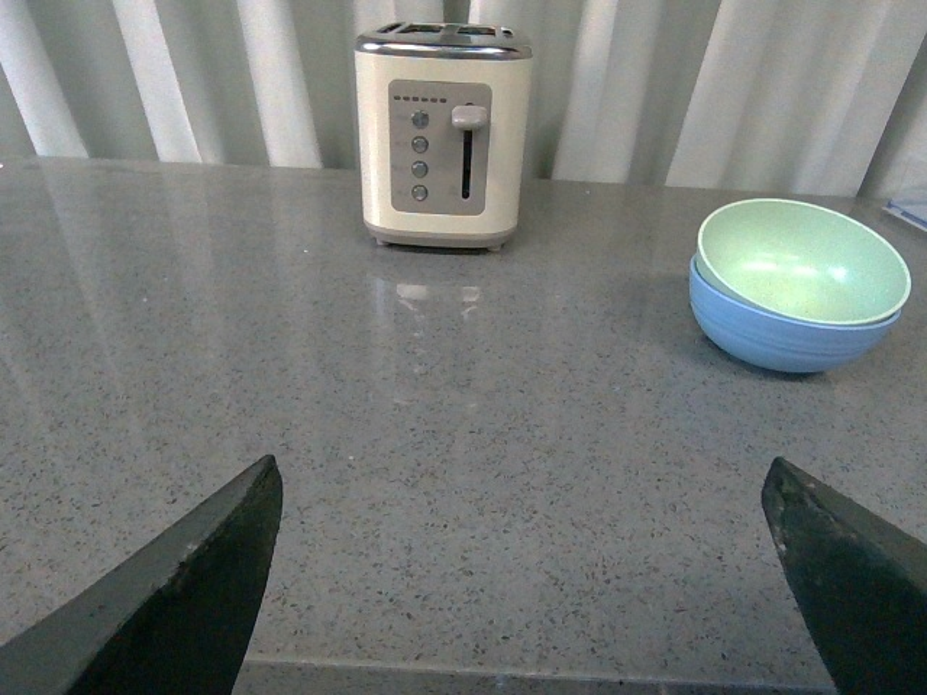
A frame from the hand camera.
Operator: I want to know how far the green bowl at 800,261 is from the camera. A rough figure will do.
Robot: 17 inches.
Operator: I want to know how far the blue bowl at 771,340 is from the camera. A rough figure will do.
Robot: 14 inches.
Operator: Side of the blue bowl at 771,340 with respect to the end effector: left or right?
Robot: Right.
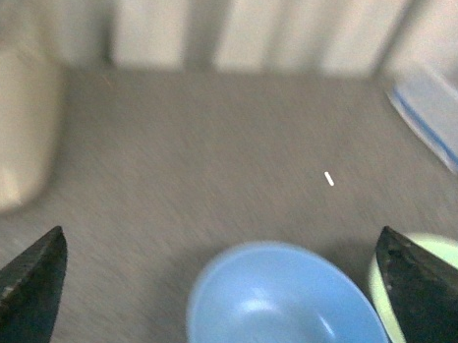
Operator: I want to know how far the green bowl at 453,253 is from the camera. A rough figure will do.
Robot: 16 inches.
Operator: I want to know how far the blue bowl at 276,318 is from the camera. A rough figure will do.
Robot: 14 inches.
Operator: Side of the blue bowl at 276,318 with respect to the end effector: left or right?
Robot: Right.
